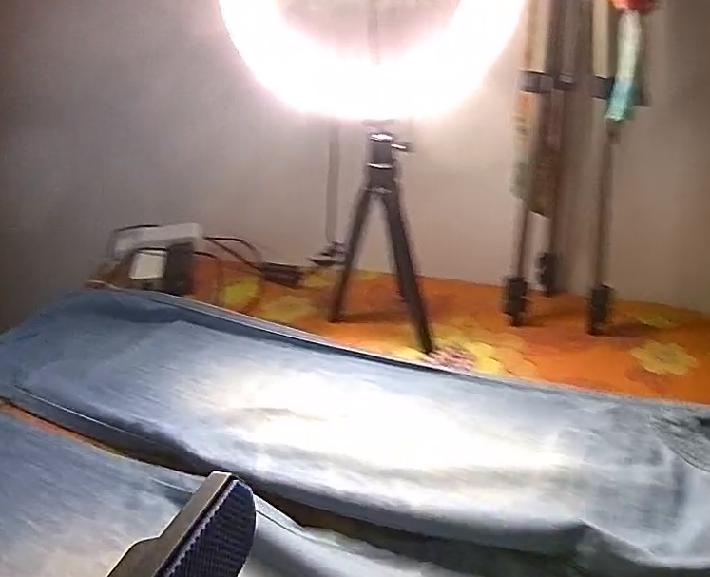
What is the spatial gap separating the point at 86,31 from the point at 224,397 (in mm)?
588

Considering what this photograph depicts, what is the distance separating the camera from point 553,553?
323mm

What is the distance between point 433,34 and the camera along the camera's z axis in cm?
44.8

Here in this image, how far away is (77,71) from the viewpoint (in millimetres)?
776

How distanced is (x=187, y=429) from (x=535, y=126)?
1.348ft

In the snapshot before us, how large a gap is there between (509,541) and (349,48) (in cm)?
39.6

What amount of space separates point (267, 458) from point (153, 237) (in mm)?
426

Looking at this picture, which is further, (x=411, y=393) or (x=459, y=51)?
(x=411, y=393)

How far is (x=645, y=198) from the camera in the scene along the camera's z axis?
1.840 feet

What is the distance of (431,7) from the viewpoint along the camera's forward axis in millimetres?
440

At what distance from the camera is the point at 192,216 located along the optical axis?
0.798 m

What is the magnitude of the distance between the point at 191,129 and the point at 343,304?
320mm

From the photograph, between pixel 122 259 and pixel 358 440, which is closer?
pixel 358 440

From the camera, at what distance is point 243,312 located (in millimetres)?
681

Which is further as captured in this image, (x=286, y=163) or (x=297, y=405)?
(x=286, y=163)

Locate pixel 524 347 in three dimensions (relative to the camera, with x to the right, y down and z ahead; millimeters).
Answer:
(168, 59, 569)

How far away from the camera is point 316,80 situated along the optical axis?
0.482m

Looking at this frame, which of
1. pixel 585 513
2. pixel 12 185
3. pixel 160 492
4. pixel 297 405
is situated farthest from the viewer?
pixel 12 185

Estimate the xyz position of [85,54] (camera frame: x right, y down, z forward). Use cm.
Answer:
(-41.6, -33.9, 75.9)

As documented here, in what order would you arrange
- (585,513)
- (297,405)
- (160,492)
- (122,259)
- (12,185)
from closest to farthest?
(585,513) < (160,492) < (297,405) < (122,259) < (12,185)

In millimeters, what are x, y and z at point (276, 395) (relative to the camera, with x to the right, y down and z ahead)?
(-74, 96, 530)

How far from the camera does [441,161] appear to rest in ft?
2.079

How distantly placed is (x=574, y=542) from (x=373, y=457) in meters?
0.175
